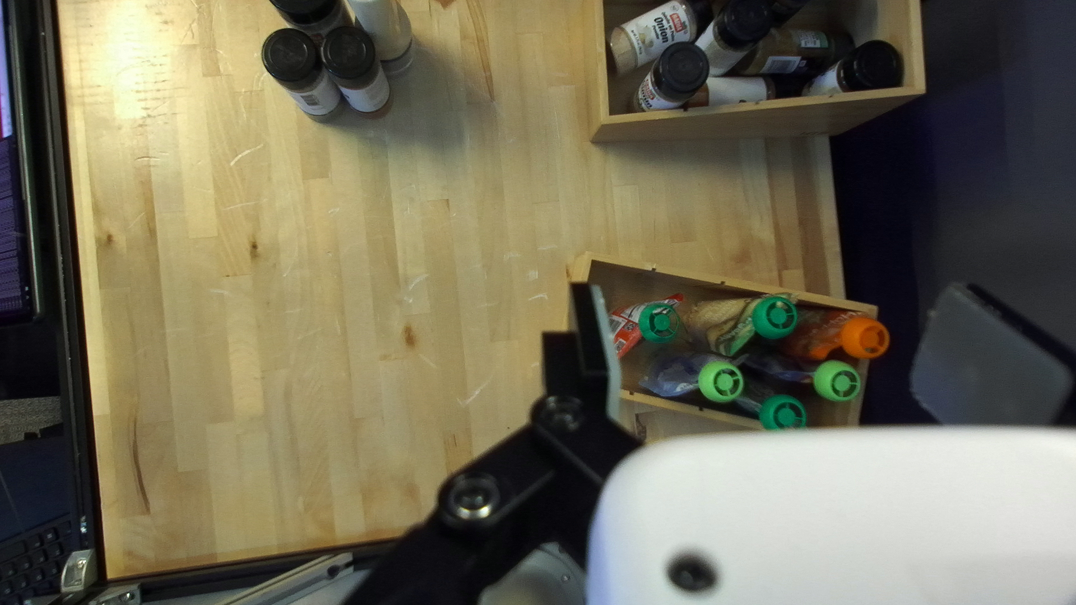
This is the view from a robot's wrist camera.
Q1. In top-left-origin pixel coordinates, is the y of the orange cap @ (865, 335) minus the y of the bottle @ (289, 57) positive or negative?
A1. Positive.

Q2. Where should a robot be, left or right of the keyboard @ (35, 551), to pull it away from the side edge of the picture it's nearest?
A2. Right.

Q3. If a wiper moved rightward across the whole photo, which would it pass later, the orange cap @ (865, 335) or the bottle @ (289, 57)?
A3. The orange cap.

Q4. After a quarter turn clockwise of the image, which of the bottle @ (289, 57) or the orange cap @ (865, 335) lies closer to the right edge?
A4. The bottle.

